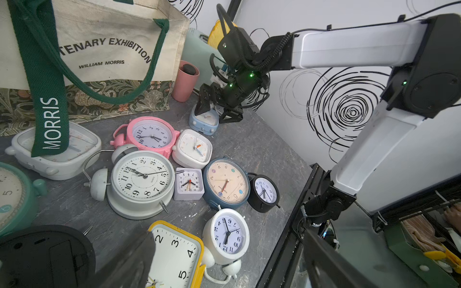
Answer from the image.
Lateral offset, tool tip to the white clock at <192, 148>?
[1] 91 millimetres to the left [2] 91 millimetres to the right
=> [1] 91 millimetres to the left
Lateral offset, tool tip to the yellow clock at <176, 270>?
[1] 80 millimetres to the right [2] 80 millimetres to the left
=> [2] 80 millimetres to the left
Lateral offset, tool tip to the light blue square alarm clock at <204, 123>?
[1] 75 millimetres to the left [2] 75 millimetres to the right
=> [1] 75 millimetres to the left
Lateral offset, tool tip to the black round clock at <264, 196>?
[1] 93 millimetres to the left [2] 93 millimetres to the right
=> [2] 93 millimetres to the right
The black round clock at <264, 196>: how far in front of the fingers, along the direction the hand points?
[1] 384 millimetres [2] 255 millimetres
=> [2] 255 millimetres
Looking at the wrist feed, should the fingers be moved up or down to point at the yellow clock at <176, 270>?
[1] up [2] down
=> [2] down
The white clock at <192, 148> — how far ahead of the fingertips along the approach axis?
[1] 300 millimetres [2] 555 millimetres [3] 1896 millimetres [4] 1026 millimetres
=> [1] 300 millimetres
